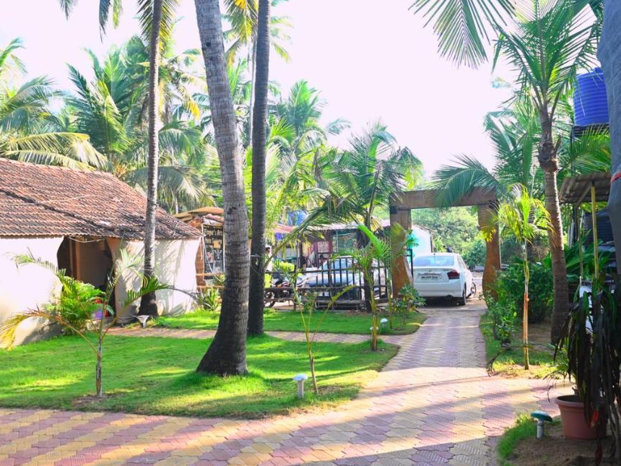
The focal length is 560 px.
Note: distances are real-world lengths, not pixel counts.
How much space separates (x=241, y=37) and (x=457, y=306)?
30.6 ft

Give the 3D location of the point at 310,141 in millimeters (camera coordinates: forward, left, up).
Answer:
(36534, -41, 5928)

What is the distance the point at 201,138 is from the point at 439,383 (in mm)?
23192

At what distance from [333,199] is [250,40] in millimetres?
5132

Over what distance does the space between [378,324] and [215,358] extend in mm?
5018

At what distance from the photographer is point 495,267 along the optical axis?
14.4 meters

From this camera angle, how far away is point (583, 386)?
378 cm

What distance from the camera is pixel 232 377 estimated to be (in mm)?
7293

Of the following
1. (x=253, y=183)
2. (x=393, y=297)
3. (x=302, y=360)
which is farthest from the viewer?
(x=393, y=297)

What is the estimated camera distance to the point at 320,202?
16042mm

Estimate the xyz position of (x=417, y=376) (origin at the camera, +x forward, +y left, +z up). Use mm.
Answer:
(7575, -1447, -1940)

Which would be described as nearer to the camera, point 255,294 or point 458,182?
point 255,294

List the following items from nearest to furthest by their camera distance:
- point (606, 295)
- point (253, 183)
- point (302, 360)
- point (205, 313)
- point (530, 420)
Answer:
point (606, 295) → point (530, 420) → point (302, 360) → point (253, 183) → point (205, 313)

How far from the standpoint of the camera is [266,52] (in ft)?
33.1

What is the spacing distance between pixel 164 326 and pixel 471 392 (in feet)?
29.2

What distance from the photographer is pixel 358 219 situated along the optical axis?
15.3 metres

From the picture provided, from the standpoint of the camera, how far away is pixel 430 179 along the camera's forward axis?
15122 millimetres

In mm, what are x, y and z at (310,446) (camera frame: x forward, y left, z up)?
(4959, 1, -1891)

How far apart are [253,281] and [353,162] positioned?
5.53 m

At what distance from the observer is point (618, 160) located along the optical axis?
17.8 ft

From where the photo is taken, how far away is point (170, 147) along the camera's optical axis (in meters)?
26.9

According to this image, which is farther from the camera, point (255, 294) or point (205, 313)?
point (205, 313)
